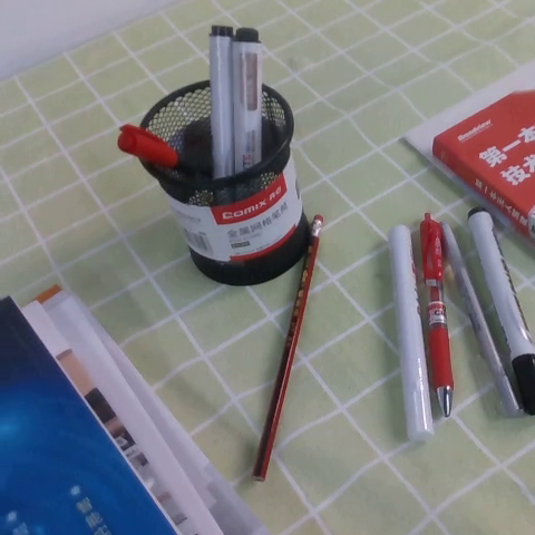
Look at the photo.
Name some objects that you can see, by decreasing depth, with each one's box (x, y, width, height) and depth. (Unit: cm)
red pen: [420, 213, 34, 204]; 43.7 cm
black mesh pen holder: [140, 80, 169, 205]; 40.0 cm
white marker: [232, 28, 31, 144]; 38.3 cm
white marker: [210, 26, 24, 152]; 38.2 cm
silver pen: [441, 223, 82, 194]; 37.4 cm
white marker: [389, 225, 45, 216]; 36.9 cm
red marker: [117, 125, 83, 50]; 35.0 cm
white book: [22, 290, 247, 245]; 33.6 cm
blue book: [0, 298, 176, 237]; 33.2 cm

